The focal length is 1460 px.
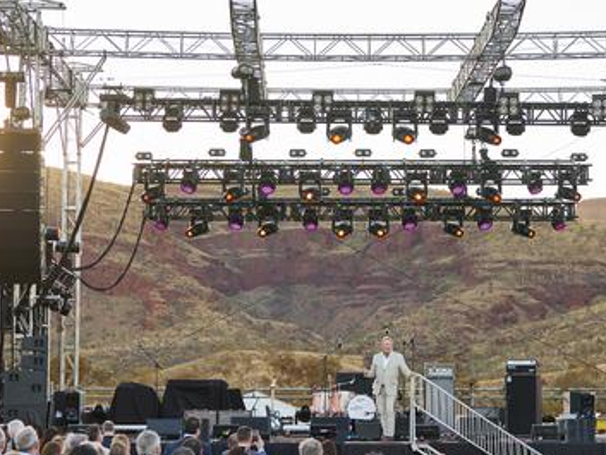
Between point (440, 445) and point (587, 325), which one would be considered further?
point (587, 325)

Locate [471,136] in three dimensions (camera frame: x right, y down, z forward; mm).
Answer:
(3060, -1656, 26408)

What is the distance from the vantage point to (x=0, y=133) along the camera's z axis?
908 inches

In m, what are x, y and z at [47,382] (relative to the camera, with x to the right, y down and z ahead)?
(-4.06, 2.45, 23.28)

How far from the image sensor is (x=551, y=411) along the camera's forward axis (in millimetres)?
49839

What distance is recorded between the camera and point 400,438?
23.1 metres

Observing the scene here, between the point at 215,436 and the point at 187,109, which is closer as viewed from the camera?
the point at 215,436

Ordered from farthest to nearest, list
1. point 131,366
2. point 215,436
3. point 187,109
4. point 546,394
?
point 131,366 → point 546,394 → point 187,109 → point 215,436

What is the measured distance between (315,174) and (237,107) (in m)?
3.68

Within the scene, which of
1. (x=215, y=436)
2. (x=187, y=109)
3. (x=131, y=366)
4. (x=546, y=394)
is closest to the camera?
(x=215, y=436)

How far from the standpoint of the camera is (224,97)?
1018 inches

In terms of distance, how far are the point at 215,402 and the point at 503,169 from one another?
7.33m

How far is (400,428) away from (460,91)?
6639mm

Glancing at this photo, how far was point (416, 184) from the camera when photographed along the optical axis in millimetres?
29604

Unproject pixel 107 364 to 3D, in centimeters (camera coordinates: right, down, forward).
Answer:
(-963, 677, 7211)

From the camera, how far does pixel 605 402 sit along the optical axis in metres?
53.5

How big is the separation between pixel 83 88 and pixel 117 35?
6.65 feet

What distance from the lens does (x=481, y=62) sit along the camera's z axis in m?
25.5

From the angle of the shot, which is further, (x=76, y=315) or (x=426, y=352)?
(x=426, y=352)

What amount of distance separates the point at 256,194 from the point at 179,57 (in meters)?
5.59

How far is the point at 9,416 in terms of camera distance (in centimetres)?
2319

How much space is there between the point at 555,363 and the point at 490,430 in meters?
48.8

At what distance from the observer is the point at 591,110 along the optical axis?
2631 cm
